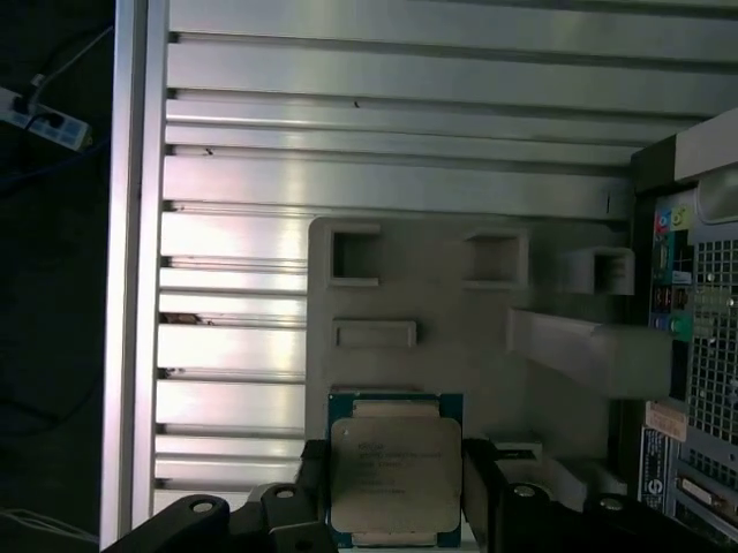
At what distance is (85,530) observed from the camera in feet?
3.745

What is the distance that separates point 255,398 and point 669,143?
318mm

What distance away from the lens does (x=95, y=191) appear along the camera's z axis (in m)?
1.112

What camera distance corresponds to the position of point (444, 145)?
1.070 ft

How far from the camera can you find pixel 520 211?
0.327 metres

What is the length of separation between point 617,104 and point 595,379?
23.4 centimetres

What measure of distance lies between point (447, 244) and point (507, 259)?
1.66 inches

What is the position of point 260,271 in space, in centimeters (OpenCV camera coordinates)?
(-7.6, -0.8, 32.5)

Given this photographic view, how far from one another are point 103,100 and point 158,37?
3.227 ft

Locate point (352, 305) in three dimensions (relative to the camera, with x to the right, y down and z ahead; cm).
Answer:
(-1.0, 1.6, 31.9)

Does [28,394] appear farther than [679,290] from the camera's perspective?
Yes

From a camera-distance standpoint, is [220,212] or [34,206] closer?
[220,212]

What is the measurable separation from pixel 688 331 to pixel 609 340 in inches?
5.27

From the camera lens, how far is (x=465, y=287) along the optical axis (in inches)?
12.61

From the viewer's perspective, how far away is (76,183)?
1.110m

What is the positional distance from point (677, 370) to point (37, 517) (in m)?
1.441

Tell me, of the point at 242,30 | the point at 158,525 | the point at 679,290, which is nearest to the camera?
the point at 158,525

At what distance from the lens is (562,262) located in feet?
1.038

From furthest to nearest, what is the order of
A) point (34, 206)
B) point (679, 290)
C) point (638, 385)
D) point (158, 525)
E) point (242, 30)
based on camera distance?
point (34, 206), point (242, 30), point (679, 290), point (638, 385), point (158, 525)

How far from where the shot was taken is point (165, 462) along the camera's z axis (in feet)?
1.067

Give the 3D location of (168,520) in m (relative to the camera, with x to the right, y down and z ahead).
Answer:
(-0.043, 0.051, 0.097)

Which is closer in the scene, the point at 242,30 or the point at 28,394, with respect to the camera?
the point at 242,30

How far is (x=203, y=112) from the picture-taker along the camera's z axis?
32.2cm
